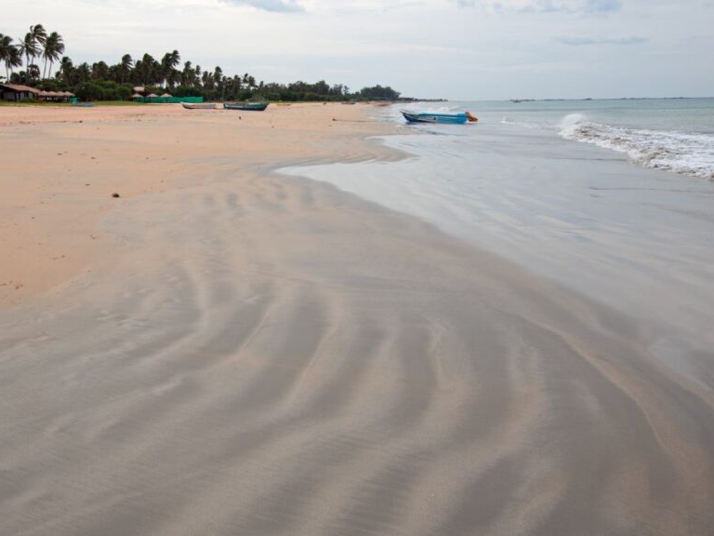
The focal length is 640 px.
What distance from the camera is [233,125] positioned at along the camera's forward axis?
30.0 metres

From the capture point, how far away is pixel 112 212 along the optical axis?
7235 mm

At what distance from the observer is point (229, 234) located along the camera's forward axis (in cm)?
648

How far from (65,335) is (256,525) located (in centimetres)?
204

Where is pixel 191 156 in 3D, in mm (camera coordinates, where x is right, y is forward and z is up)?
(-3637, 13933, 2433)

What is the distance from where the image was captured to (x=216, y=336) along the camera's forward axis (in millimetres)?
3700

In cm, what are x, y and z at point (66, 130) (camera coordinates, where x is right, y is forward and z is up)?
(-966, 2093, 456)

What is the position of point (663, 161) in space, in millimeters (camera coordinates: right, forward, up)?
(7453, 16152, 2598)

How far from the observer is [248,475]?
2320 millimetres

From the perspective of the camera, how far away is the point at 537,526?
7.11 feet

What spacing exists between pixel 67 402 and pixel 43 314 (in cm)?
128

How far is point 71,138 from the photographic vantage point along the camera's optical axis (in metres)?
17.5

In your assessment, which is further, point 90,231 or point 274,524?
point 90,231

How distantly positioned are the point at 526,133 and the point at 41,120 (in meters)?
22.5

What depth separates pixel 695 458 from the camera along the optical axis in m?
2.65

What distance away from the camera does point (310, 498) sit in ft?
7.27

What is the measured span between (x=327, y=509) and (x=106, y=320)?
7.39 ft

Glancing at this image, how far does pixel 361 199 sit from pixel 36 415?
6769 millimetres

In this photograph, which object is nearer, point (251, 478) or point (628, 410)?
point (251, 478)

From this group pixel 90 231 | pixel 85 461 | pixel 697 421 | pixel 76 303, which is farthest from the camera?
pixel 90 231

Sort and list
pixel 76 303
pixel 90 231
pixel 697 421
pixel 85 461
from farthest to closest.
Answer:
1. pixel 90 231
2. pixel 76 303
3. pixel 697 421
4. pixel 85 461

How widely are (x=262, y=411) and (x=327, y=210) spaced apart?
5.41m

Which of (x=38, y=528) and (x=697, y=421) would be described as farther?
(x=697, y=421)
